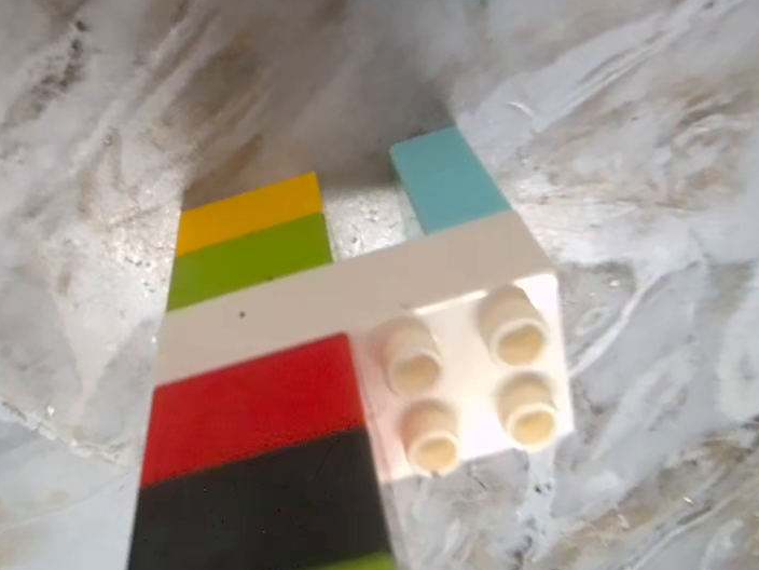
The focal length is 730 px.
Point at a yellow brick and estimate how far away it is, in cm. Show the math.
Location: (281, 201)
Endpoints: (178, 235), (318, 190)
Size in the image = √((318 − 178)² + (235 − 190)²) = 147 px
Actual size ≈ 3.1 cm
Distance from the camera = focal length × actual size ÷ size in the image = 730 × 3.1 ÷ 147 = 15.4 cm
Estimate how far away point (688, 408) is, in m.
0.208
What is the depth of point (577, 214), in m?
0.177
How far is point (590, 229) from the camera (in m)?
0.180
